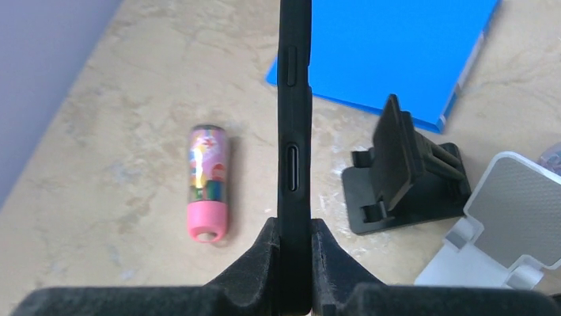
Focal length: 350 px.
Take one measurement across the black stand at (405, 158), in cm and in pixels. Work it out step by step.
Actual span ≈ 10.8 cm
Opposite edges: (344, 170), (457, 149)
Span in pixels = √((457 − 344)² + (170 − 149)²) = 115 px
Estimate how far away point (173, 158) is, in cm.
45.8
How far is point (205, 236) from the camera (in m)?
0.379
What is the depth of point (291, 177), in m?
0.123
